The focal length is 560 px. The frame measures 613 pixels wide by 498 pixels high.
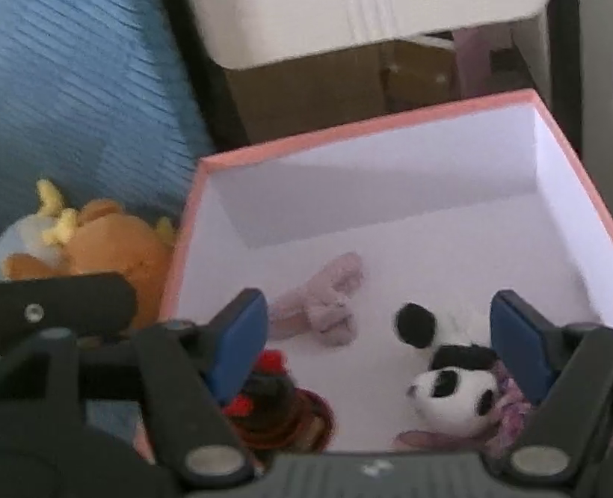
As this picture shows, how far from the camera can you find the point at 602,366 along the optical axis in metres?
0.078

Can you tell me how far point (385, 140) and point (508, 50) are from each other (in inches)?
34.26

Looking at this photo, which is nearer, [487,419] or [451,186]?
[487,419]

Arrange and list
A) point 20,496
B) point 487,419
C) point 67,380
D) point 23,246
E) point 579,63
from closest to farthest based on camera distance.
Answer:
point 20,496, point 67,380, point 487,419, point 579,63, point 23,246

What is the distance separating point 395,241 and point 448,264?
0.056 meters

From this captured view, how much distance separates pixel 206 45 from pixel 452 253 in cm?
27.4

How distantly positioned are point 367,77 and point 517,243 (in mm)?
511

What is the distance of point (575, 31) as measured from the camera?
0.390 metres

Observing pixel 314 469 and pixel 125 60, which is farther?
pixel 125 60

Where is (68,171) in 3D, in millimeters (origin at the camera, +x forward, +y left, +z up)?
(512, 237, 70)

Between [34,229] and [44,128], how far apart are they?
10.4cm

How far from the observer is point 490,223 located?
0.475m

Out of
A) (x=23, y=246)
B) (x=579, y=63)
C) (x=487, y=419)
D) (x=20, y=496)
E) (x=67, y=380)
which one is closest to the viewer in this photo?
(x=20, y=496)

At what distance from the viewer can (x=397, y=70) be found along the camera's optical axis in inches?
41.23

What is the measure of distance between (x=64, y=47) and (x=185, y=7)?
0.113 m

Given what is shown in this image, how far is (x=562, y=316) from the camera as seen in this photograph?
39.9 cm

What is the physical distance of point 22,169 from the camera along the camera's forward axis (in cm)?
52.4

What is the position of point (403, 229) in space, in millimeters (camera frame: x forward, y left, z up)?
(498, -87, 17)

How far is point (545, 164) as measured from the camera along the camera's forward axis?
17.26 inches

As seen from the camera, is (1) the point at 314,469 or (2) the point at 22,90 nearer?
(1) the point at 314,469

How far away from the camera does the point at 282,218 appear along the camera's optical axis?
50.5cm

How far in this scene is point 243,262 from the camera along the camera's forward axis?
51.1 centimetres

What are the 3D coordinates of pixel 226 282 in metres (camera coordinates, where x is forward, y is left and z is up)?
(0.471, 0.068, -0.029)
